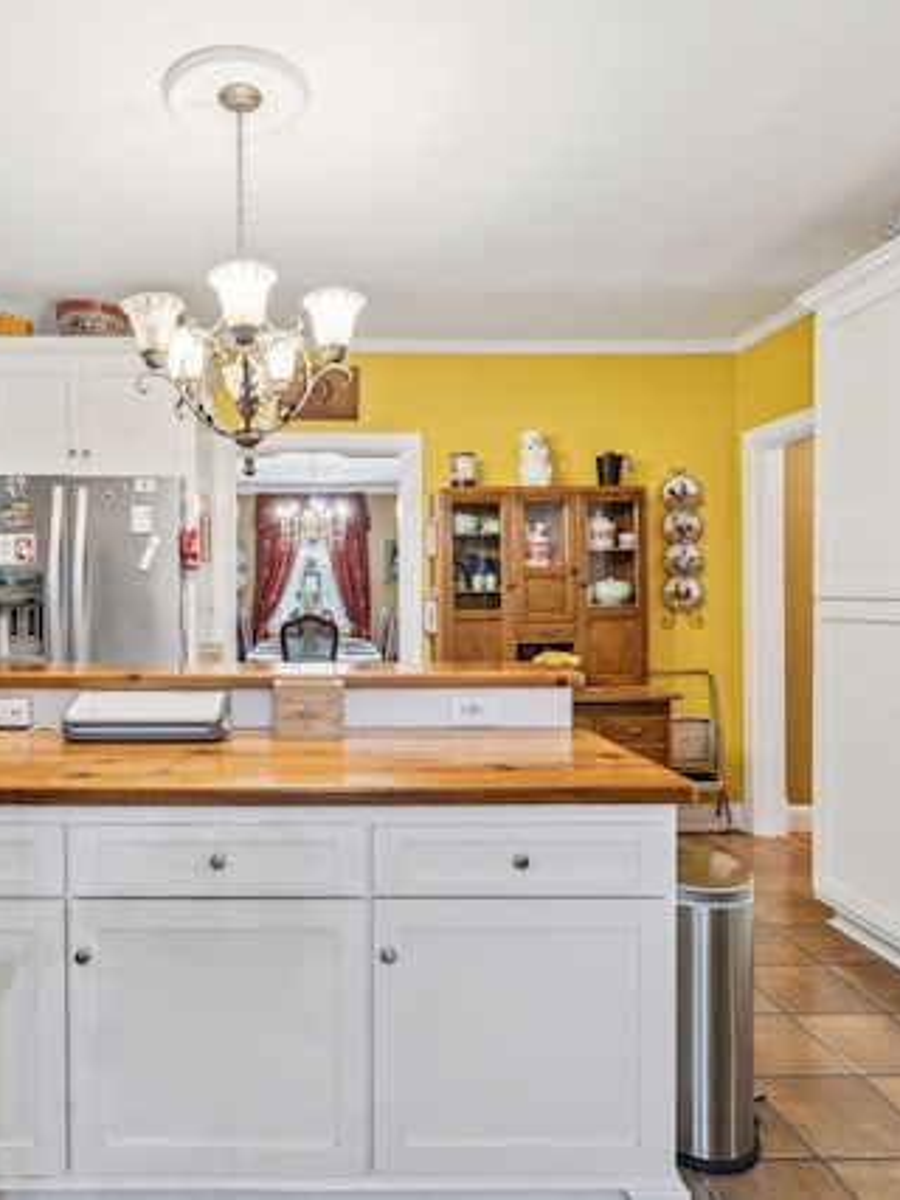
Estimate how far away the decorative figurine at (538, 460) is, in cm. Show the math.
Edges: (535, 428), (535, 486)
Actual size ≈ 29.4 cm
Size in the image = 486 - 428 = 58 px
Focal length ≈ 950 px
Depth = focal length · actual size / size in the image = 950 · 29.4 / 58 = 481.6 cm
